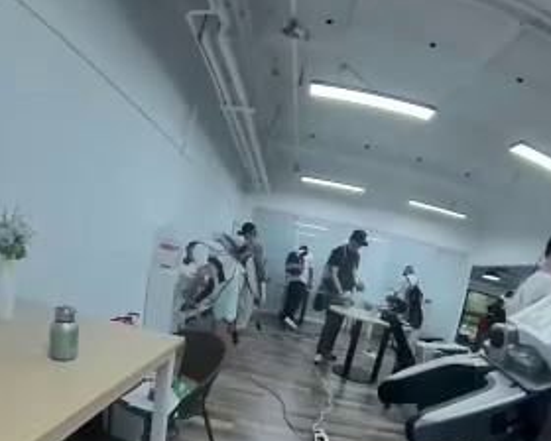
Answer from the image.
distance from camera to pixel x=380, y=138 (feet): 18.6
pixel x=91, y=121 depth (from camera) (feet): 6.2
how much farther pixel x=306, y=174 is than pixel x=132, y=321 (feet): 13.1
